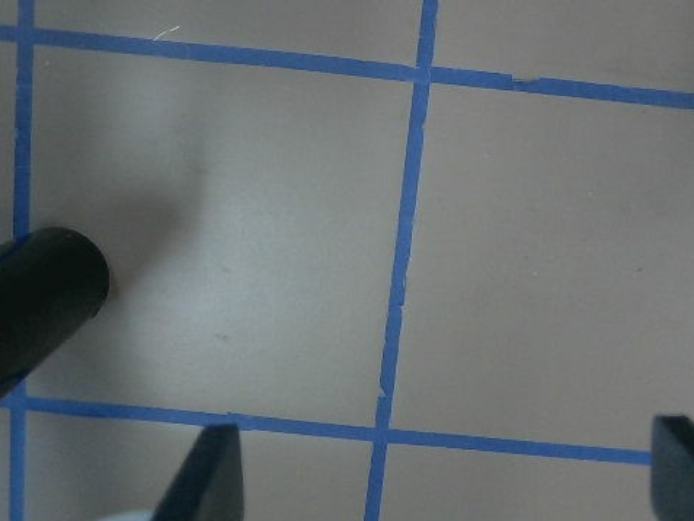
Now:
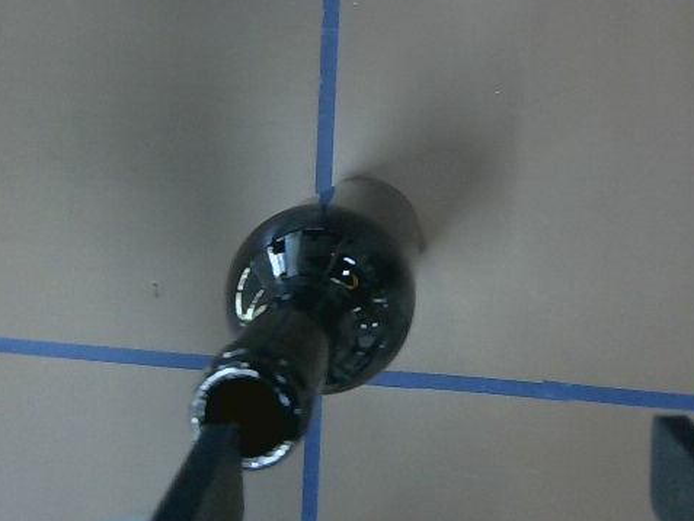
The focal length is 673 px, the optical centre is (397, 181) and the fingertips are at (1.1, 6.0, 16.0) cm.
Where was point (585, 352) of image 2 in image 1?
[264, 388]
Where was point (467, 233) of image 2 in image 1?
[157, 279]
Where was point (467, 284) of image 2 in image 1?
[157, 326]
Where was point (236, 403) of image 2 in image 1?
out of view
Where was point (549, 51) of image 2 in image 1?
[230, 118]
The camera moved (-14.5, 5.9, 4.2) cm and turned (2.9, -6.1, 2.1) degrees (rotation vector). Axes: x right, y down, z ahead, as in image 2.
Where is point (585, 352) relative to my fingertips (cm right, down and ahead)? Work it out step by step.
Same point in image 1: (264, 388)
Lens distortion: small
With the camera's turn undone = (264, 388) rotated by (-2.9, 6.1, -2.1) degrees = (344, 426)
Shift in x = 344 - 585 = -241 px
Pixels from centre = 344 - 397 = -53 px
Depth = (focal length * move right - pixels from centre * move ahead) / shift = (673 * (-14.5) - (-53) * 4.2) / (-241) = (-9758.5 - (-222.6)) / (-241) = -9535.9 / (-241) = 39.6 cm
Right of the camera = (x - centre x) * depth / focal length = (585 - 397) * 39.6 / 673 = 11.1 cm
Down from the camera = (y - centre y) * depth / focal length = (352 - 181) * 39.6 / 673 = 10.1 cm
From the fingertips = (right, down, depth) - fingertips = (11.1, 10.1, 39.6) - (1.1, 6.0, 16.0) = (10.0, 4.1, 23.6) cm
Would the fingertips close on that exact spot? no
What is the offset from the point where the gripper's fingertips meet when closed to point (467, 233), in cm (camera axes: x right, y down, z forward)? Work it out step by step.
Same point in image 1: (157, 279)
Lens distortion: small
With the camera's turn undone = (157, 279) rotated by (-2.9, 6.1, -2.1) degrees = (238, 318)
Shift in x = 238 - 467 = -229 px
Pixels from centre = 238 - 397 = -159 px
Depth = (focal length * move right - pixels from centre * move ahead) / shift = (673 * (-14.5) - (-159) * 4.2) / (-229) = (-9758.5 - (-667.8)) / (-229) = -9090.7 / (-229) = 39.7 cm
Right of the camera = (x - centre x) * depth / focal length = (467 - 397) * 39.7 / 673 = 4.1 cm
Down from the camera = (y - centre y) * depth / focal length = (233 - 181) * 39.7 / 673 = 3.1 cm
From the fingertips = (right, down, depth) - fingertips = (4.1, 3.1, 39.7) - (1.1, 6.0, 16.0) = (3.0, -2.9, 23.7) cm
Would the fingertips close on that exact spot? no
